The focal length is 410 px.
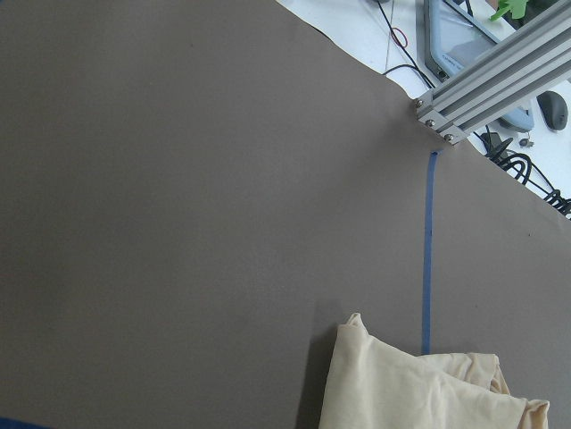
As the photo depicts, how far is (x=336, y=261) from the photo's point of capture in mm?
339

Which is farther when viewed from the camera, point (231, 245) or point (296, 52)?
point (296, 52)

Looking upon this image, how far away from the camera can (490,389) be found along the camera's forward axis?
0.387 metres

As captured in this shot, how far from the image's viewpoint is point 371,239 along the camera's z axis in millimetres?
370

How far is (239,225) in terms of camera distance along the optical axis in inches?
11.81

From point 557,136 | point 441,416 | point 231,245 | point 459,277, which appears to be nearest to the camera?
point 231,245

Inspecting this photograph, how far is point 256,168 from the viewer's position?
327 millimetres

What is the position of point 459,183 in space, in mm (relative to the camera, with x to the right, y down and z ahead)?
(200, -38, 480)

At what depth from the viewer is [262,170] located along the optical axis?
329 millimetres

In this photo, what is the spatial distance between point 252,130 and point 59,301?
18.8 centimetres

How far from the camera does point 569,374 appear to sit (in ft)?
1.545

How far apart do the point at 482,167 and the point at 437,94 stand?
5.03 inches

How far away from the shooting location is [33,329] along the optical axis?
0.212 m

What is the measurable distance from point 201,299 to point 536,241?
464 millimetres

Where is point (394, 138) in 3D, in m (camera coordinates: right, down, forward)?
(0.115, -0.083, 0.440)

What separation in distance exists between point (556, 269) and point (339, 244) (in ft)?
1.198

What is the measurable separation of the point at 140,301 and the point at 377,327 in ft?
0.627

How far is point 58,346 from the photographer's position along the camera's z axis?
0.215 m

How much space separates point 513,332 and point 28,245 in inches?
17.69

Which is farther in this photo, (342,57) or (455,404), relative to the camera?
(342,57)

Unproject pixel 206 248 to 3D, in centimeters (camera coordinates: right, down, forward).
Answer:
(-5.4, 2.1, 28.0)

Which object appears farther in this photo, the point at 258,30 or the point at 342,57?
the point at 342,57

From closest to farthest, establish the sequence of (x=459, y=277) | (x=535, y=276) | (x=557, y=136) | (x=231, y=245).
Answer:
(x=231, y=245), (x=459, y=277), (x=535, y=276), (x=557, y=136)
